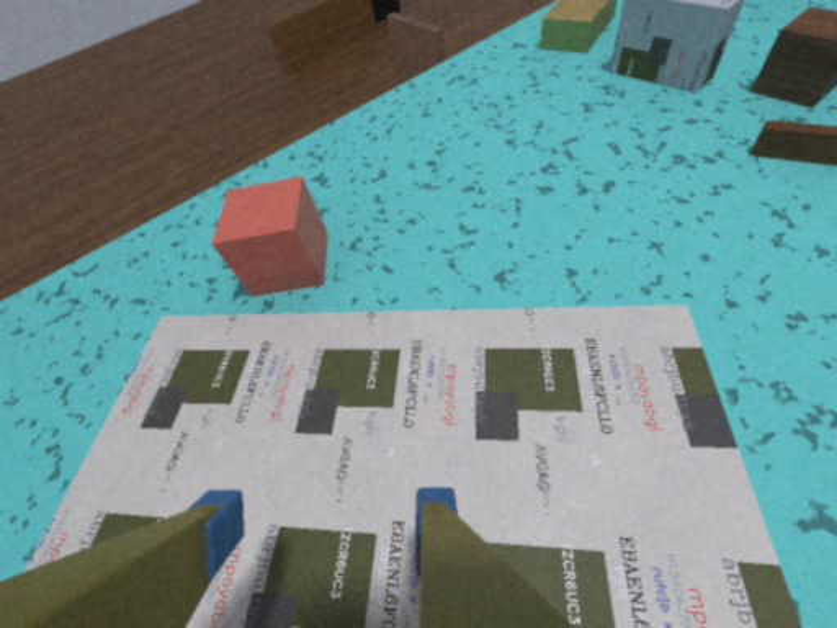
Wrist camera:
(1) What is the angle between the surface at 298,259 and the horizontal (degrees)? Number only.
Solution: 90
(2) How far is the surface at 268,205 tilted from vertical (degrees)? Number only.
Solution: 90
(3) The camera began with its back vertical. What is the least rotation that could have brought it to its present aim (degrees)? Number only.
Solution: 53
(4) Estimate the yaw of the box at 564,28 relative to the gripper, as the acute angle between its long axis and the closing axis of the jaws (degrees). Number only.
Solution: 58
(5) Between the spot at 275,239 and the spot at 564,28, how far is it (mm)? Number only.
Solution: 322
